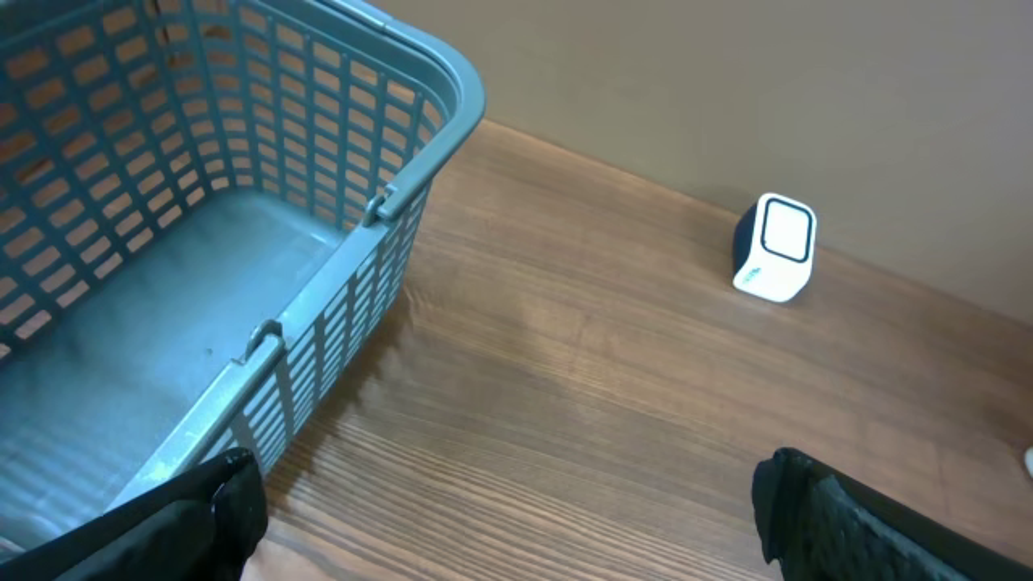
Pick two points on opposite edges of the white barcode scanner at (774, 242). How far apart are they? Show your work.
True size ≈ 14.2 cm
Edge pixels: (765, 298), (782, 196)
Size in the image = √((782 - 765)² + (298 - 196)²) = 103 px
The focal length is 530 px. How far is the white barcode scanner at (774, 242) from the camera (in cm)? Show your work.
Depth = focal length · true size / size in the image = 530 · 14.2 / 103 = 73.1 cm
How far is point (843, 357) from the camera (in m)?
0.707
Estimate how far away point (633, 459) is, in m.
0.554
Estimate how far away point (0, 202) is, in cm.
37.7
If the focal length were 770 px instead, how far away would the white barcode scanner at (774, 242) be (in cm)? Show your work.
Depth = focal length · true size / size in the image = 770 · 14.2 / 103 = 106.2 cm
